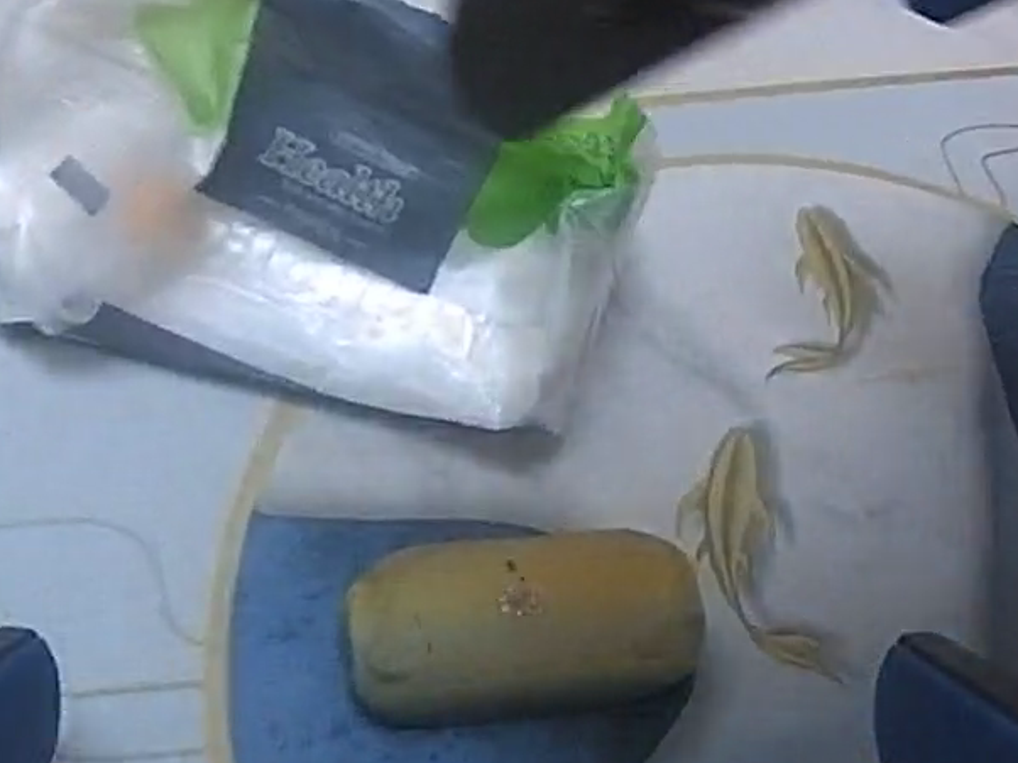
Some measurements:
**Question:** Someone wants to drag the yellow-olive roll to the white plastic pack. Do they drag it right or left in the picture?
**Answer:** Left.

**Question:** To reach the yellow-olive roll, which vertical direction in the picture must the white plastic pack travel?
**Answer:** Down.

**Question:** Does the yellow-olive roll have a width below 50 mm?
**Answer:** Yes.

